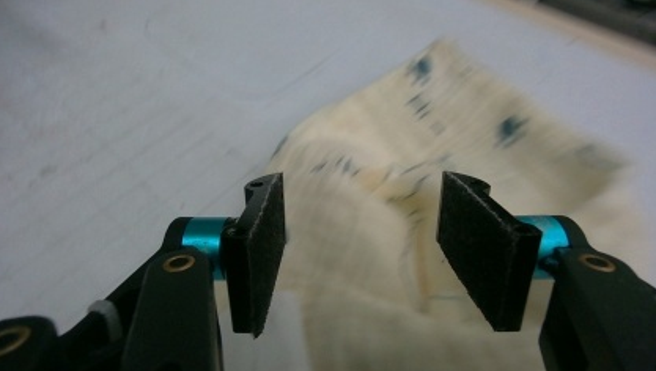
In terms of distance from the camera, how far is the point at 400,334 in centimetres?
14.1

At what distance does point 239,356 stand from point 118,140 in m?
0.150

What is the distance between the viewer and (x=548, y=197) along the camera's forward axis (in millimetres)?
197

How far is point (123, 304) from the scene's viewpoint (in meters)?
0.061

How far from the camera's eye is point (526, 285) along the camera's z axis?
7.1cm

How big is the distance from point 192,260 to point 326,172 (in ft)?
0.391

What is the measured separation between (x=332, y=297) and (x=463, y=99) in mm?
166

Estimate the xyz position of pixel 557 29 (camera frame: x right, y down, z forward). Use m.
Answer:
(0.201, -0.137, 0.298)

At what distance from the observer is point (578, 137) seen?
0.225m

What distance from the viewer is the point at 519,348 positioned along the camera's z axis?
0.453ft

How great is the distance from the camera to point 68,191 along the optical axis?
0.188 meters

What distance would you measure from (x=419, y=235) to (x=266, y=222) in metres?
0.104

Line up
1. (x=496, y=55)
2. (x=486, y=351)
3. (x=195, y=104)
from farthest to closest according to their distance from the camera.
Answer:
(x=496, y=55)
(x=195, y=104)
(x=486, y=351)

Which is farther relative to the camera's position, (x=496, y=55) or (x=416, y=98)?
(x=496, y=55)

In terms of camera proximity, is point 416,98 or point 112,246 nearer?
point 112,246

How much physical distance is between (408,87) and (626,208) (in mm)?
150

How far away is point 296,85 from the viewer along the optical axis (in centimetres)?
24.2

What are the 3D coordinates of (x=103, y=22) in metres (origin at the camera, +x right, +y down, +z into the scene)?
(-0.184, -0.133, 0.277)

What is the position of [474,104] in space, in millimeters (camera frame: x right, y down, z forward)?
(101, -56, 237)

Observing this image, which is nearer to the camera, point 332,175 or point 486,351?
point 486,351

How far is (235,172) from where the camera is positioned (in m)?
0.199

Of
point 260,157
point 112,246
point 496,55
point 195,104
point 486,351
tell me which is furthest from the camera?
point 496,55
